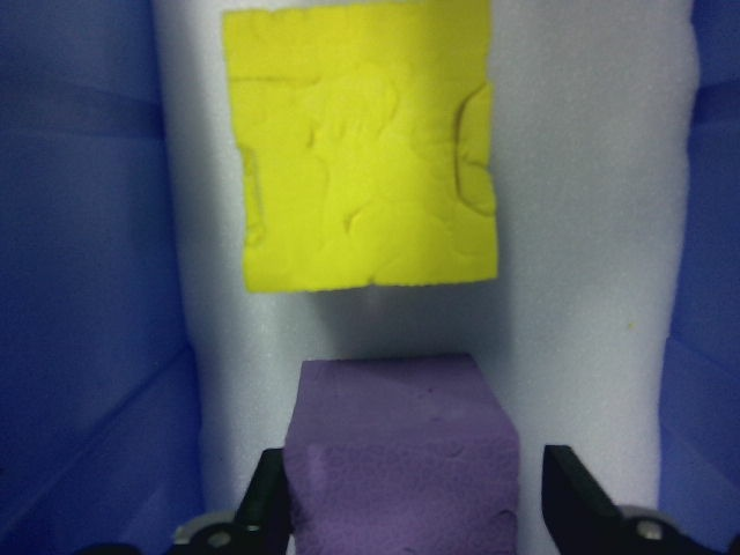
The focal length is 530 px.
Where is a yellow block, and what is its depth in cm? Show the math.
Position in the image: (364, 145)
Edge pixels: (240, 152), (489, 138)
Apparent span = √((489 - 240)² + (152 - 138)²) = 249 px
Actual span ≈ 5.5 cm
Distance from the camera = focal length · actual span / apparent span = 530 · 5.5 / 249 = 11.7 cm
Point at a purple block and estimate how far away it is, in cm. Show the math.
Position in the image: (399, 451)
Edge pixels: (283, 456), (518, 456)
Apparent span = 518 - 283 = 235 px
Actual span ≈ 5.7 cm
Distance from the camera = focal length · actual span / apparent span = 530 · 5.7 / 235 = 12.9 cm
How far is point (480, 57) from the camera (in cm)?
11.4
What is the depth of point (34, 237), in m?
0.116
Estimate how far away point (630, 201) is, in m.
0.178
